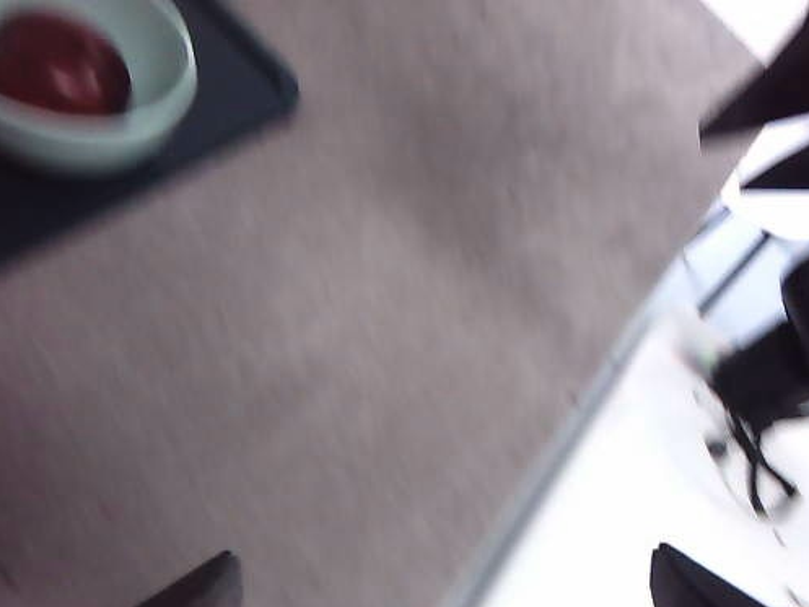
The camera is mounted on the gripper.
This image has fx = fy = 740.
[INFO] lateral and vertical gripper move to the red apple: 179 millimeters to the left, 92 millimeters up
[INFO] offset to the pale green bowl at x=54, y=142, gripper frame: 169 millimeters to the left, 60 millimeters up, 229 millimeters forward
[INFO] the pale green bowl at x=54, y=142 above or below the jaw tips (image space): above
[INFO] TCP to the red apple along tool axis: 259 millimeters
